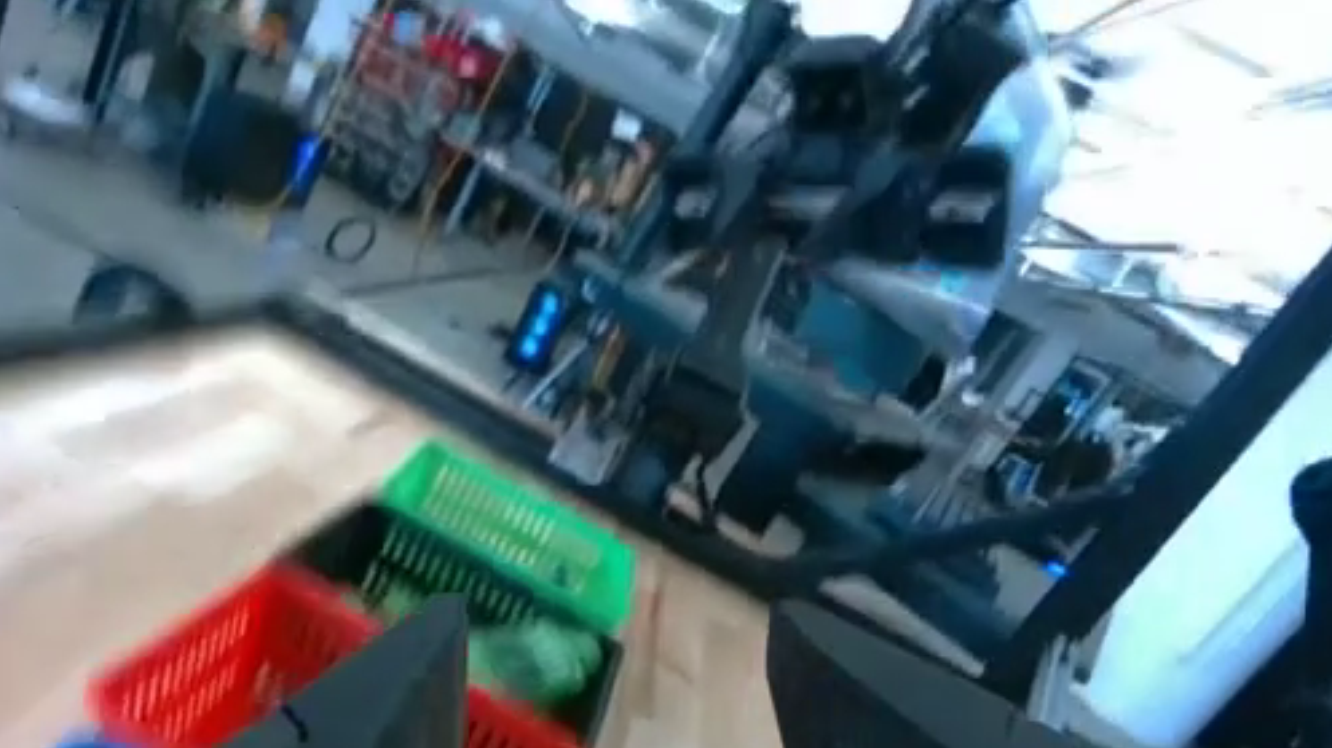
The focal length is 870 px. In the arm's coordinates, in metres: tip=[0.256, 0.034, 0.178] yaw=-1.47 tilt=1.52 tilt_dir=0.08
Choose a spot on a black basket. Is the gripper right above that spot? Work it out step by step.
Black basket: at (352, 553)
Spot straight below the gripper: below the picture
Error right in the picture ≈ -0.032 m
Error up in the picture ≈ 0.294 m
Picture right, in the arm's axes = (cos(yaw), sin(yaw)) = (cos(-1.47), sin(-1.47)) = (0.101, -0.995)
Picture up, in the arm's axes = (-sin(yaw), cos(yaw)) = (0.995, 0.101)
Move = error right × picture right + error up × picture up = -0.032 × (0.101, -0.995) + 0.294 × (0.995, 0.101) = (0.289, 0.062) m
Goal = tip + move = (0.256, 0.034) + (0.289, 0.062) = (0.545, 0.096) m
Distance to move = √(0.289² + 0.062²) = 0.296 m
Lined up (within 0.02 m)? 0.296 ≥ 0.02, so no
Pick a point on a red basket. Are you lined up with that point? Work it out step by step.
Red basket: at (191, 690)
Spot straight below the gripper: below the picture
Error right in the picture ≈ -0.064 m
Error up in the picture ≈ 0.161 m
Picture right, in the arm's axes = (cos(yaw), sin(yaw)) = (cos(-1.47), sin(-1.47)) = (0.101, -0.995)
Picture up, in the arm's axes = (-sin(yaw), cos(yaw)) = (0.995, 0.101)
Move = error right × picture right + error up × picture up = -0.064 × (0.101, -0.995) + 0.161 × (0.995, 0.101) = (0.154, 0.080) m
Goal = tip + move = (0.256, 0.034) + (0.154, 0.080) = (0.410, 0.114) m
Distance to move = √(0.154² + 0.080²) = 0.174 m
Lined up (within 0.02 m)? 0.174 ≥ 0.02, so no
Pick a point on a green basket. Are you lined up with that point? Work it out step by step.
Green basket: at (454, 491)
Spot straight below the gripper: below the picture
Error right in the picture ≈ 0.011 m
Error up in the picture ≈ 0.397 m
Picture right, in the arm's axes = (cos(yaw), sin(yaw)) = (cos(-1.47), sin(-1.47)) = (0.101, -0.995)
Picture up, in the arm's axes = (-sin(yaw), cos(yaw)) = (0.995, 0.101)
Move = error right × picture right + error up × picture up = 0.011 × (0.101, -0.995) + 0.397 × (0.995, 0.101) = (0.396, 0.029) m
Goal = tip + move = (0.256, 0.034) + (0.396, 0.029) = (0.652, 0.063) m
Distance to move = √(0.396² + 0.029²) = 0.397 m
Lined up (within 0.02 m)? 0.397 ≥ 0.02, so no
